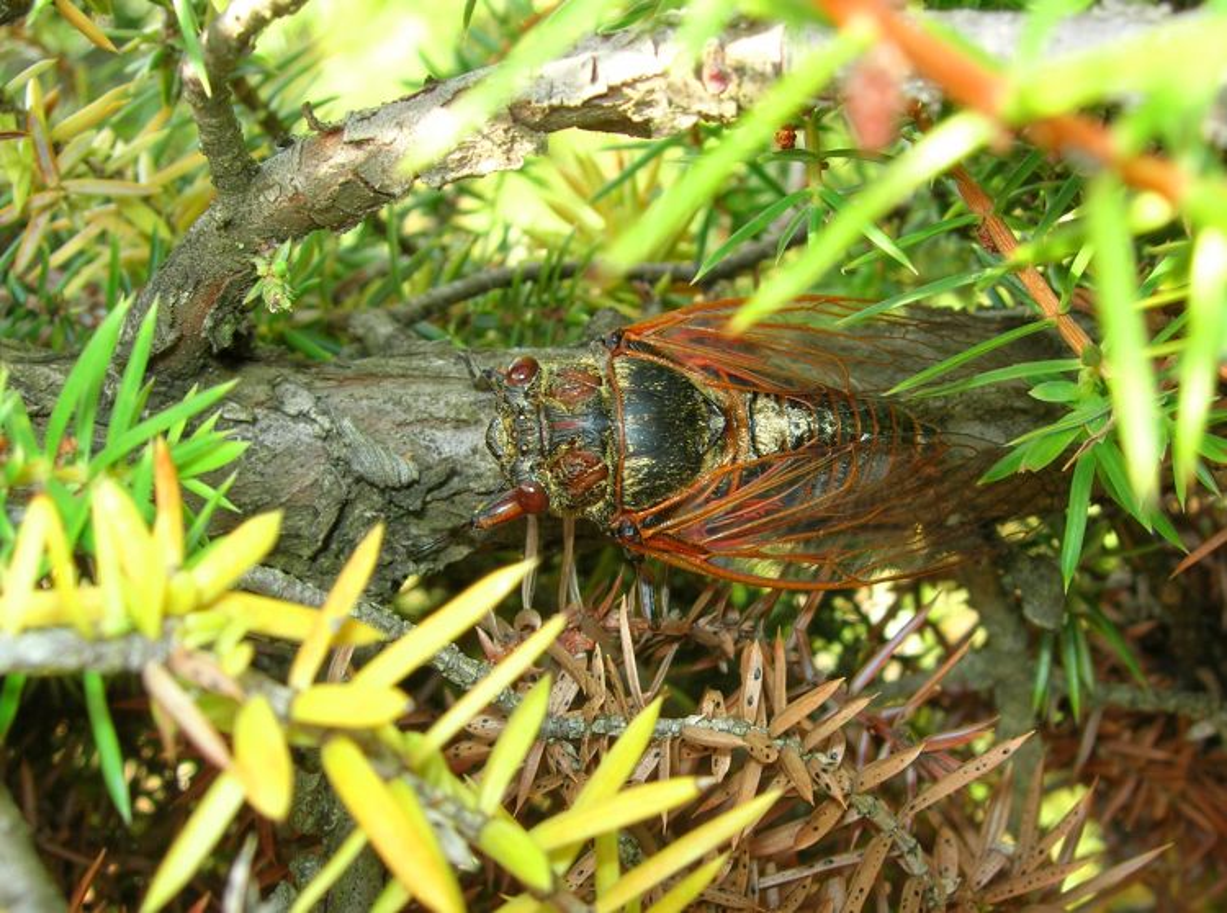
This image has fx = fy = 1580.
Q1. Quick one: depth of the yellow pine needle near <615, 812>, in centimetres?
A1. 8.9 centimetres.

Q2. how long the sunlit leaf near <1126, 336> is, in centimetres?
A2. 1.5 centimetres.

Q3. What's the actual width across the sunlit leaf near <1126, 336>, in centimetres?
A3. 0.2 centimetres.

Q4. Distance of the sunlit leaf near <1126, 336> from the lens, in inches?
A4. 2.9 inches.

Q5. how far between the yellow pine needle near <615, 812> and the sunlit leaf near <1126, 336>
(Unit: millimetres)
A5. 38 millimetres.

